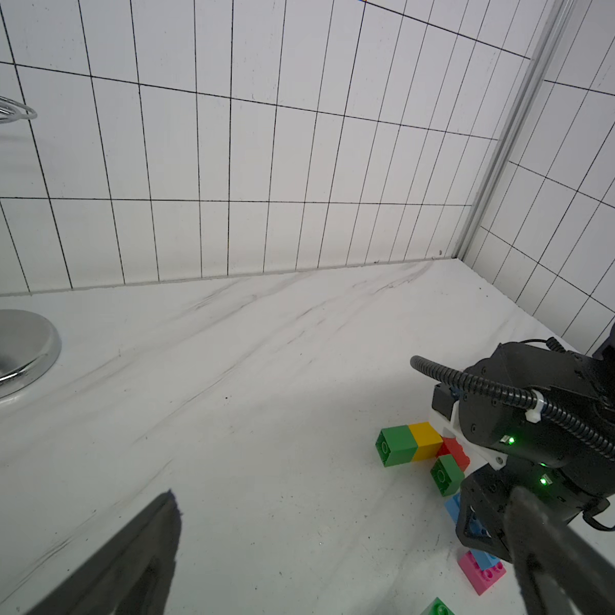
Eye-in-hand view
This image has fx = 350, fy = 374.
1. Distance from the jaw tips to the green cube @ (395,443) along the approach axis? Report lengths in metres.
0.244 m
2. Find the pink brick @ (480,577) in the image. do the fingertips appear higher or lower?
higher
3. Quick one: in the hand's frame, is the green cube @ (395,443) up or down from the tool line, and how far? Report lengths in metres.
down 0.237 m
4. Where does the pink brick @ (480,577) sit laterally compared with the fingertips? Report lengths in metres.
right 0.032 m
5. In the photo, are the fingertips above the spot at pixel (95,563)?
yes
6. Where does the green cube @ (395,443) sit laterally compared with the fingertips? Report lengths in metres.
right 0.082 m
